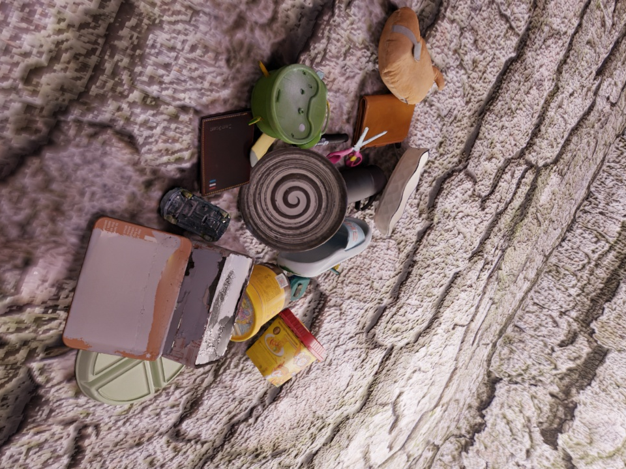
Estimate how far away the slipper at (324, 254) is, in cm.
110.8
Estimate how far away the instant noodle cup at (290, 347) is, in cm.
120.6
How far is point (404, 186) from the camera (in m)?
1.236
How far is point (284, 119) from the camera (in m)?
0.938
